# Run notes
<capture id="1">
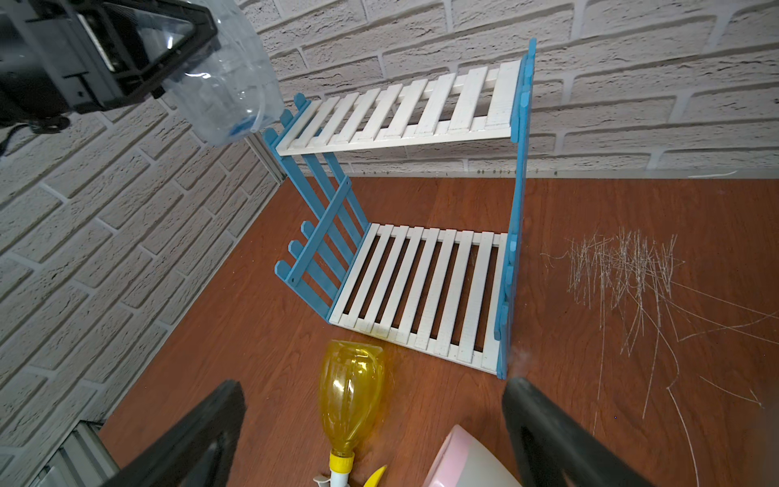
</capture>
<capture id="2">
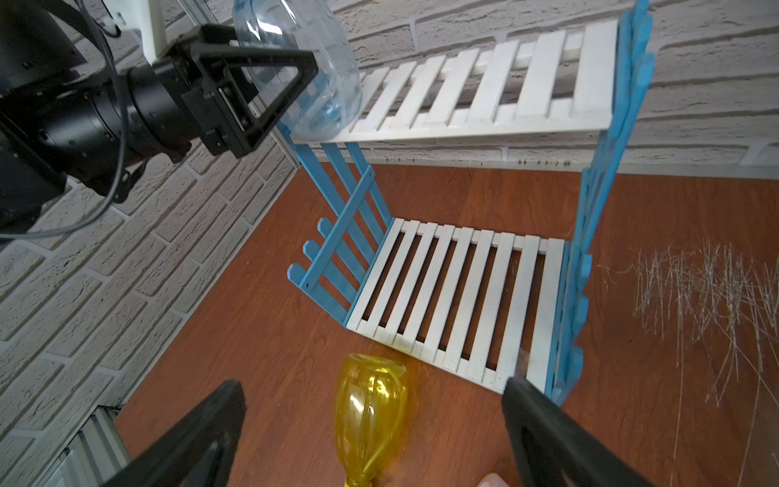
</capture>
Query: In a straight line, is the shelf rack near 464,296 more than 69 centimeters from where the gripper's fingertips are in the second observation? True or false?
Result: False.
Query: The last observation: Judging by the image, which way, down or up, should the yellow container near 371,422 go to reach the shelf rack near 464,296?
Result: Up.
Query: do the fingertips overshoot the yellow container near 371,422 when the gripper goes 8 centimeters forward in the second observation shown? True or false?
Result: False.
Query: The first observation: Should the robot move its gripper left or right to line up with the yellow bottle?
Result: Left.
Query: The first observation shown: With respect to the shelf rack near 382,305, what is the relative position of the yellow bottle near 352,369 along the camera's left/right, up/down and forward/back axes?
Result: 4.2 centimeters left / 5.2 centimeters down / 11.8 centimeters back.
